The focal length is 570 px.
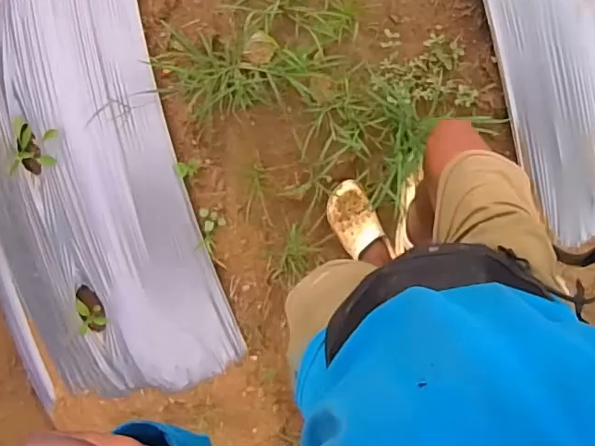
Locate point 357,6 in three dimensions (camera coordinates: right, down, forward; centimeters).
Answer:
(13.4, -50.6, 125.7)

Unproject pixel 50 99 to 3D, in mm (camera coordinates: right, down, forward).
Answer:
(-556, -250, 1155)

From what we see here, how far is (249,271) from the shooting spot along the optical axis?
1384mm

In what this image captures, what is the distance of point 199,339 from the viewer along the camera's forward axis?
1303 millimetres

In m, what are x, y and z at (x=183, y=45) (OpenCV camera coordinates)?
(-0.278, -0.405, 1.271)

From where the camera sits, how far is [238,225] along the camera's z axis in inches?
54.25

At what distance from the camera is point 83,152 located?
119.5 centimetres

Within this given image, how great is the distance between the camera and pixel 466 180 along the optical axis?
0.72 meters

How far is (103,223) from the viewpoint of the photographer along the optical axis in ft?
4.00

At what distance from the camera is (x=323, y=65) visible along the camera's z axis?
1268 mm

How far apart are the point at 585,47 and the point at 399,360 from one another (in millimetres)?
987

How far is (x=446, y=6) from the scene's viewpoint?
123.0cm

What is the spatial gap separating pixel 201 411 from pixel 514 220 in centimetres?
100.1

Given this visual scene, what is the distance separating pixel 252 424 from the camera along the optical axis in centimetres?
138.1
